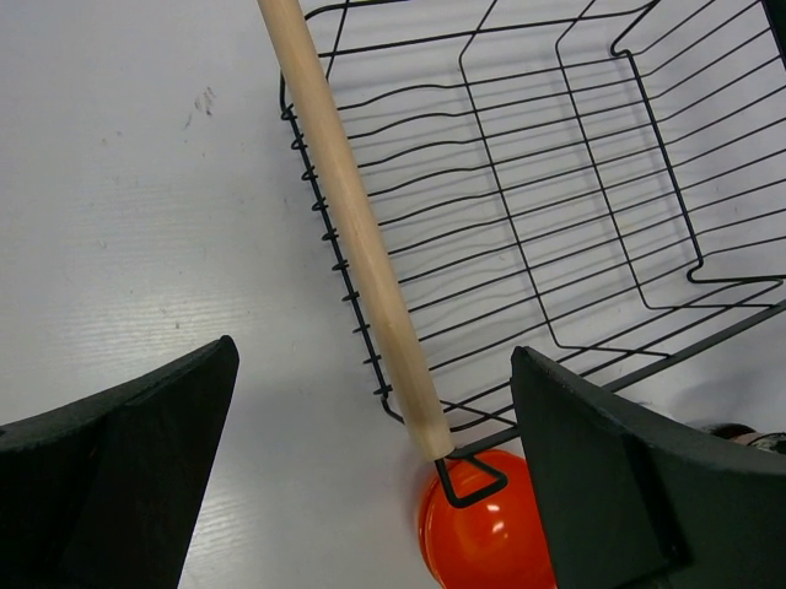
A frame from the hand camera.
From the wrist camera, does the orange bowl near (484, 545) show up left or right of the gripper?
right
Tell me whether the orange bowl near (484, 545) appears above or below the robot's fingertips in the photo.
below
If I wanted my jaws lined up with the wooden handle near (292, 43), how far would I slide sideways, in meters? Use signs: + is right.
-0.041
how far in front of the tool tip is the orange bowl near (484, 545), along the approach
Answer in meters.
0.011
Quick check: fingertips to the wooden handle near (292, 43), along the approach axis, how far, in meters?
0.148
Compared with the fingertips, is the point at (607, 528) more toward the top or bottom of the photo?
bottom
